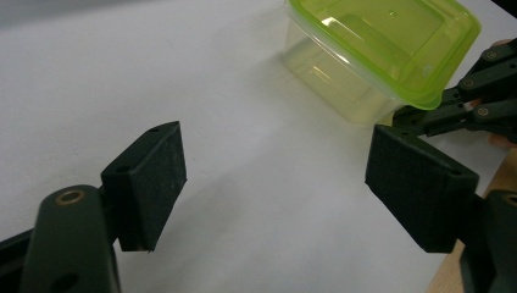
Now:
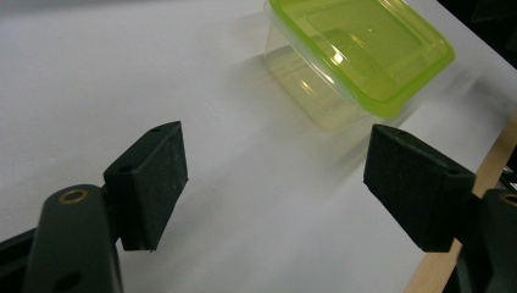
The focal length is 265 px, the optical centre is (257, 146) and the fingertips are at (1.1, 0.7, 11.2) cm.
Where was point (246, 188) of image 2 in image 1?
[263, 186]
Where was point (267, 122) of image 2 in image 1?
[289, 120]
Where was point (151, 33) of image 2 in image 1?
[166, 36]
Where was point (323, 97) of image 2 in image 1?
[349, 89]
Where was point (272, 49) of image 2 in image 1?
[291, 45]
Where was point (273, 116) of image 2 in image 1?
[295, 114]
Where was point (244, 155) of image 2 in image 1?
[263, 153]
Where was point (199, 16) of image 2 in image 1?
[215, 17]
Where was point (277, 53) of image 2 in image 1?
[297, 48]
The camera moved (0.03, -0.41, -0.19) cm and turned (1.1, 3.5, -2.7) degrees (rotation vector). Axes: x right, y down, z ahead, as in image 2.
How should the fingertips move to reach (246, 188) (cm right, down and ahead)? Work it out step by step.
Match in image 1: (263, 186)
Lens distortion: small
Corrected for the turn = (263, 186) rotated by (-1.1, -3.5, 2.7) degrees = (245, 191)
Shift in y = 191 - 188 = 3 px, too small to triangulate
Depth by eye ≈ 14.9 cm
Right of the camera = (x - centre x) * depth / focal length = (246 - 257) * 14.9 / 265 = -0.6 cm
Down from the camera = (y - centre y) * depth / focal length = (188 - 146) * 14.9 / 265 = 2.4 cm
Offset = (right, down, depth) - fingertips = (-0.6, 2.4, 14.9) - (1.1, 0.7, 11.2) = (-1.7, 1.7, 3.7) cm
Between the fingers? no
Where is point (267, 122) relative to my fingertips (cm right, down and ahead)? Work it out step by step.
Match in image 1: (289, 120)
Lens distortion: small
Corrected for the turn = (289, 120) rotated by (-1.1, -3.5, 2.7) degrees = (274, 126)
Shift in x = 274 - 267 = 7 px, too small to triangulate
Depth by eye ≈ 17.9 cm
Right of the camera = (x - centre x) * depth / focal length = (267 - 257) * 17.9 / 265 = 0.7 cm
Down from the camera = (y - centre y) * depth / focal length = (122 - 146) * 17.9 / 265 = -1.6 cm
Offset = (right, down, depth) - fingertips = (0.7, -1.6, 17.9) - (1.1, 0.7, 11.2) = (-0.4, -2.3, 6.7) cm
Between the fingers? no
